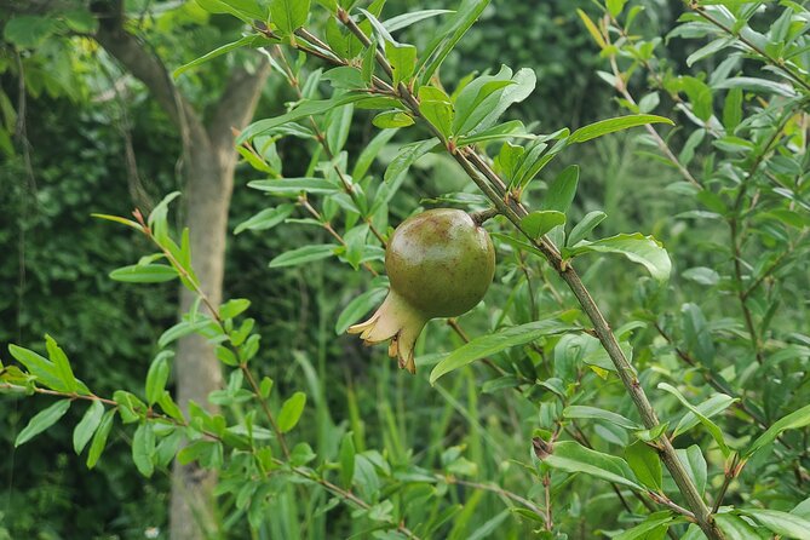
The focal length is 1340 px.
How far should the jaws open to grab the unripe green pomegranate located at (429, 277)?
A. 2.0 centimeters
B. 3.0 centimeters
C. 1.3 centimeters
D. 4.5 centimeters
D. 4.5 centimeters
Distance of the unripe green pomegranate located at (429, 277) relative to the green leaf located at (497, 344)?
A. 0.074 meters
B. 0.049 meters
B. 0.049 meters
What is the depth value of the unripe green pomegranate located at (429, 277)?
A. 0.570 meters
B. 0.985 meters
A. 0.570 meters
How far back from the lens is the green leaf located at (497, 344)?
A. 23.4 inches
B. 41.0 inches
A. 23.4 inches
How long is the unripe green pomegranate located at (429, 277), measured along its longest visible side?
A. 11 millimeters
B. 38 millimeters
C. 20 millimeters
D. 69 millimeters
D. 69 millimeters
